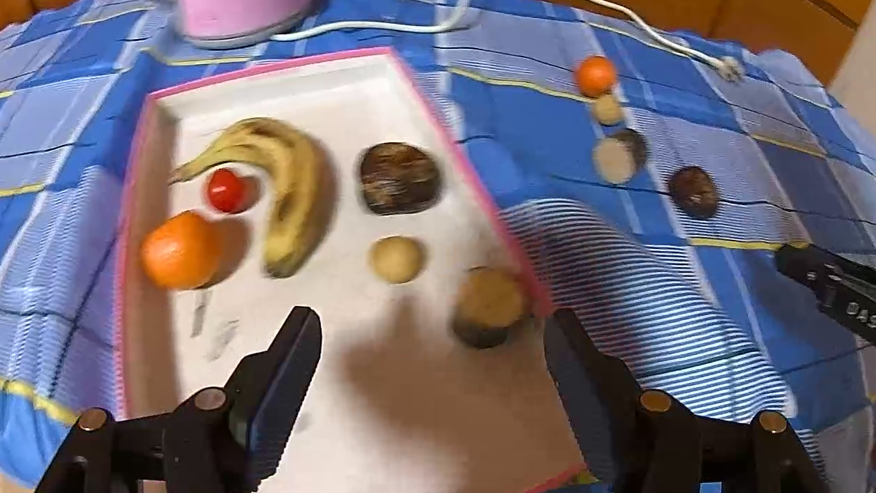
Let's figure out how wide the dark brown fruit at column 400, row 177 is. I need it in inches. Just the number.
1.8
Tell me: the cut brown fruit at column 491, row 306 or the dark brown fruit at column 400, row 177, which is nearer the camera?
cut brown fruit
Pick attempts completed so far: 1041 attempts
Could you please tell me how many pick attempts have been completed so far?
So far, 1041 pick attempts have been completed.
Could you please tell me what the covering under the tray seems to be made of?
It seems to be made of woven fabric.
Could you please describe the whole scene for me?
A shallow white tray with a pink rim sits on a blue patterned cloth, holding a banana, an orange fruit, a small red item and several round brown or tan pieces. More small round items lie on the cloth to the right, and white cords run along the back. The dark fingers of a gripper reach in from the bottom of the view.
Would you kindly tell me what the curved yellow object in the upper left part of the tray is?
A banana.
